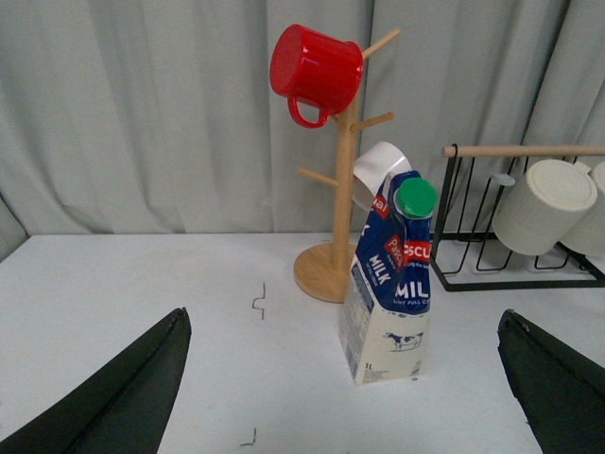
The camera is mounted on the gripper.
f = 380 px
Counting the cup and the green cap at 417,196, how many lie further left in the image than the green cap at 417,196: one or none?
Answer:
one
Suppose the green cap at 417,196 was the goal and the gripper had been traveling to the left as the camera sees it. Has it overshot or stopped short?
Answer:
overshot
